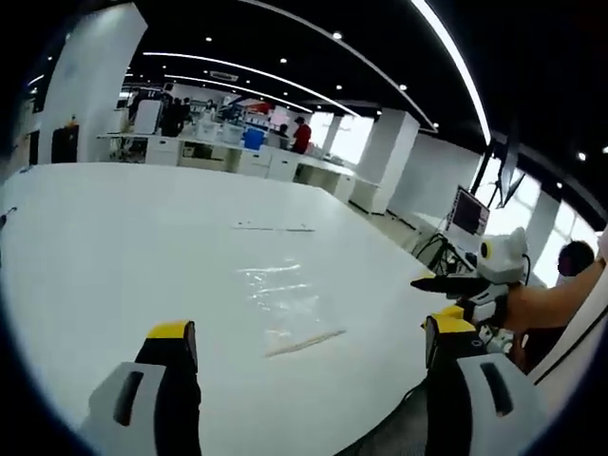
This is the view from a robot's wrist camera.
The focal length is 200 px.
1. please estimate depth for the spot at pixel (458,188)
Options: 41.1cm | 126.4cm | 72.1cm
72.1cm
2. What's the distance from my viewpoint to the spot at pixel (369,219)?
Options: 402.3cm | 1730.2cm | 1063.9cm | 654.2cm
402.3cm
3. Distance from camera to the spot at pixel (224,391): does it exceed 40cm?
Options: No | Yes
No
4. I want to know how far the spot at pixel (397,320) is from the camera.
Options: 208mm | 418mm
418mm
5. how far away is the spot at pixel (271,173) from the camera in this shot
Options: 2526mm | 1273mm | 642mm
2526mm
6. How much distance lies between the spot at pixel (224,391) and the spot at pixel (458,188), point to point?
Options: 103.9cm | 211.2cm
103.9cm
